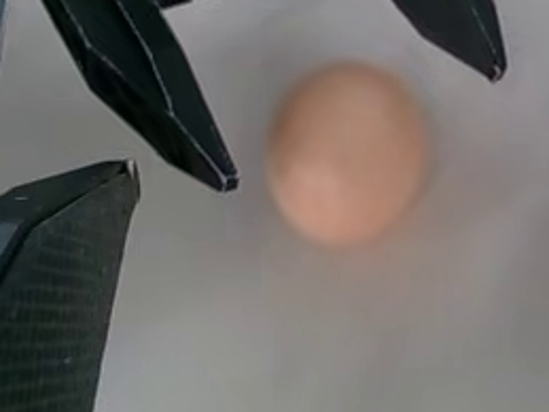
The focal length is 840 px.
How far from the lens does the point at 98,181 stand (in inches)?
3.66

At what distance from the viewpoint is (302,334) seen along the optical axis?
0.206 meters

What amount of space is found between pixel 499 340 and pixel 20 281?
0.468 feet

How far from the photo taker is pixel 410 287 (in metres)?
0.208

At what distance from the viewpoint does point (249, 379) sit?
0.202 metres

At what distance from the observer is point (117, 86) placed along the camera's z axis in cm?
17.7

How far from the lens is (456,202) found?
8.73 inches

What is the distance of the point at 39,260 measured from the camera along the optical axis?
0.079m

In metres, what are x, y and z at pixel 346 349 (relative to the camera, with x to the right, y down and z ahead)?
(0.017, 0.033, 0.201)

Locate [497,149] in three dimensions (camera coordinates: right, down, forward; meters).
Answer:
(0.063, -0.016, 0.230)

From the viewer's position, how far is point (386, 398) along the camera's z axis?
19.2 centimetres

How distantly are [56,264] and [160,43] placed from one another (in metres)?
0.103

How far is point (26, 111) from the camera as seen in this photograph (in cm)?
27.2

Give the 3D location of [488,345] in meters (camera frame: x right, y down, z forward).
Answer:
(0.050, 0.032, 0.195)
